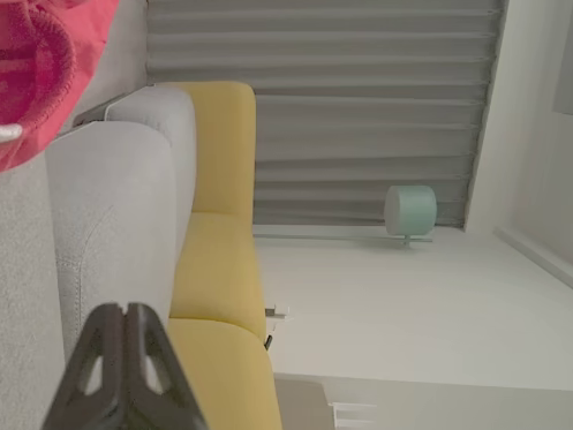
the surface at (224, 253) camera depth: 237.6 centimeters
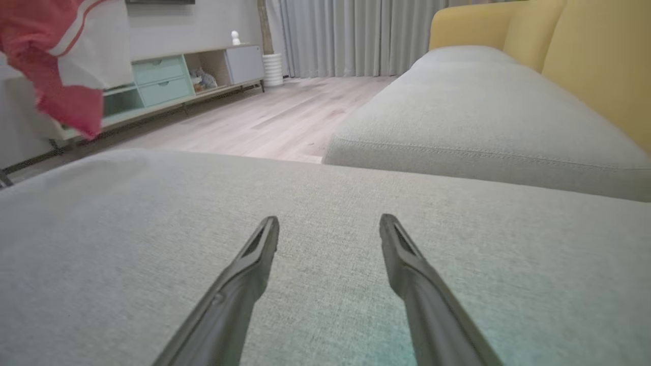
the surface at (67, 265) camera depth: 18.1 centimeters
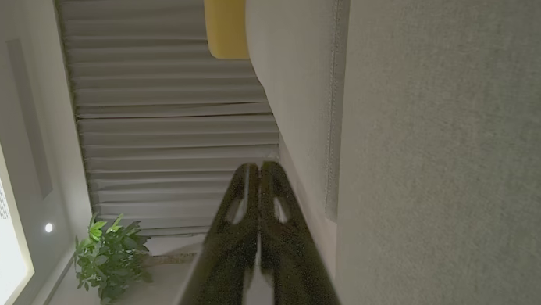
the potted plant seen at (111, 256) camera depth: 332.3 centimeters
